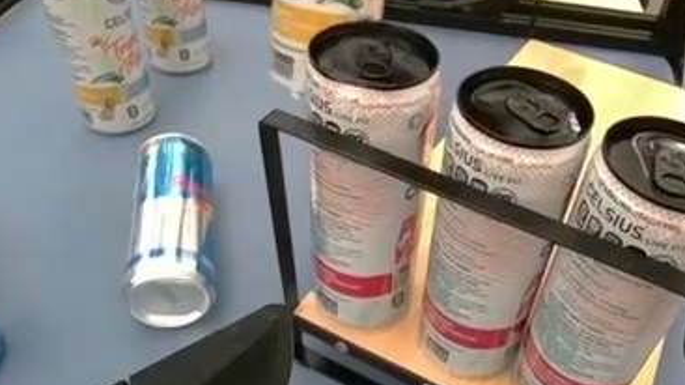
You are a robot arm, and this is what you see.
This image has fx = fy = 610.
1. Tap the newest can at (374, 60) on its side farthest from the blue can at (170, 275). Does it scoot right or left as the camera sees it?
left
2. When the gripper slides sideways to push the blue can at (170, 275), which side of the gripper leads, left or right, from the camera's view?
left
